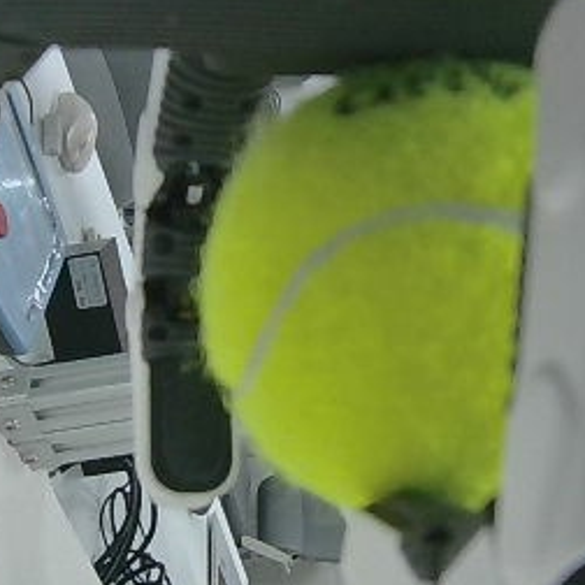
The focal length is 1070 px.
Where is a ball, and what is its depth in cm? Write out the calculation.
Pixel: (391, 286)
Edges: (339, 504), (380, 65)
Apparent size = sqrt((380 - 339)^2 + (504 - 65)^2) = 441 px
Real size ≈ 4.7 cm
Distance = focal length * real size / apparent size = 1070 * 4.7 / 441 = 11.4 cm
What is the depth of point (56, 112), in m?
1.172
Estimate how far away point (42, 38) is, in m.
0.110
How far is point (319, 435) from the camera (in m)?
0.116
